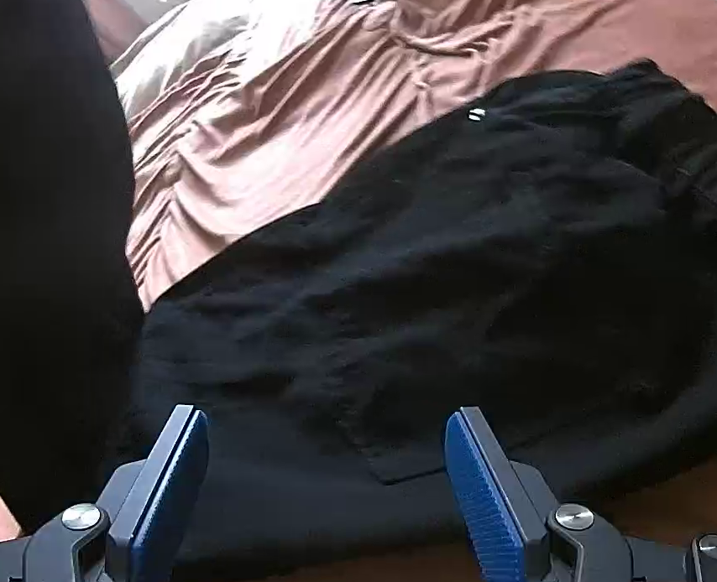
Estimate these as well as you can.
Estimate the camera's range to the point at (576, 132). (in cm) Leave out the unit.

26

How far is the point at (287, 162) from where the picture was taken? (in cm) Leave out the unit.

51

Checking: how far is the point at (556, 213) from my camera right now? (in cm) Leave out the unit.

23

Seen from the camera, which is farther off, the point at (321, 394) or the point at (489, 546)?

point at (321, 394)

Camera-wise, the point at (515, 15) or the point at (599, 68), which is closer?

point at (599, 68)

If I drew a straight line from the point at (489, 546) to the point at (556, 213), how long would it be? (in cm) Leave out the unit.

18

